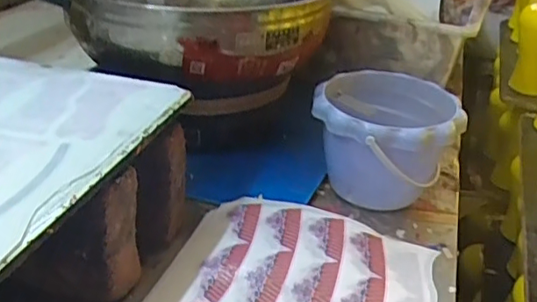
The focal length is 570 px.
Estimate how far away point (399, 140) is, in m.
0.58
